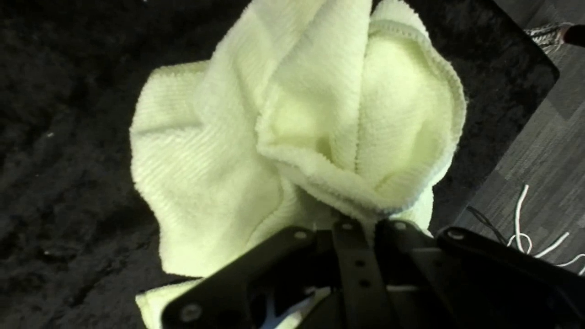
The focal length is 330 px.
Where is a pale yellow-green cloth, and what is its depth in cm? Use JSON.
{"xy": [301, 126], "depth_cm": 14.3}
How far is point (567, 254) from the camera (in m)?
1.443
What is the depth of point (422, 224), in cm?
14.8
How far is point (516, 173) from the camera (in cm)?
121.3
